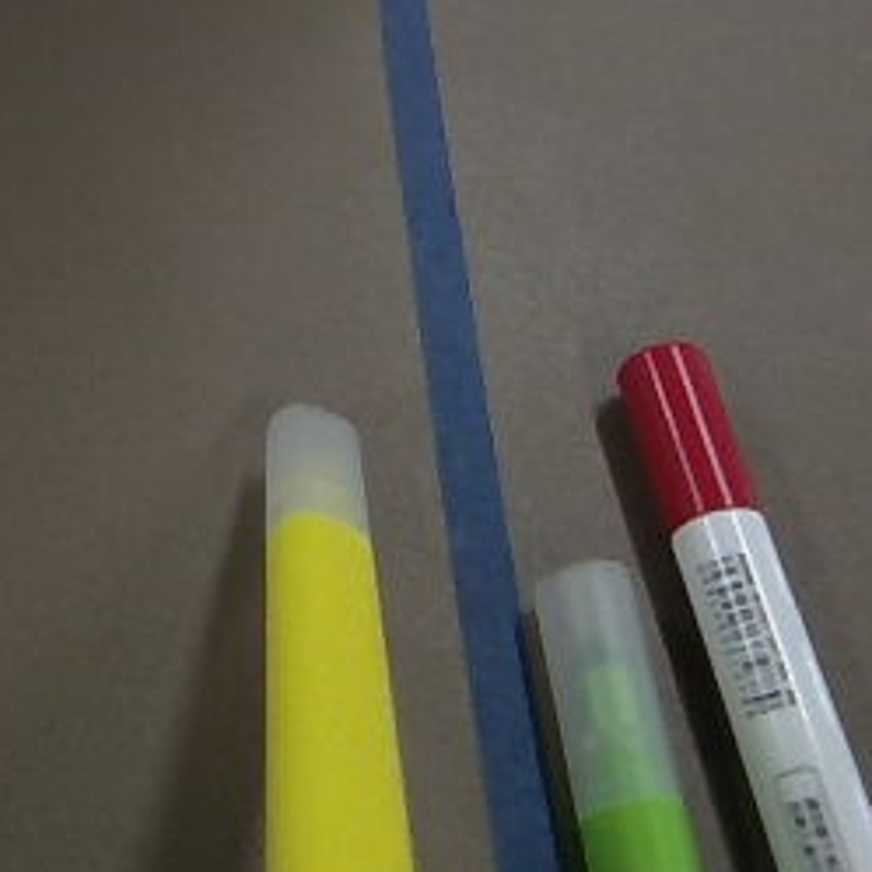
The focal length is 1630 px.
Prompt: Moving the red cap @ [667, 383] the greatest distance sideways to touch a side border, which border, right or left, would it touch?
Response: left

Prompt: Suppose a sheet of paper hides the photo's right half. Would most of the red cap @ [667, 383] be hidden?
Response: yes

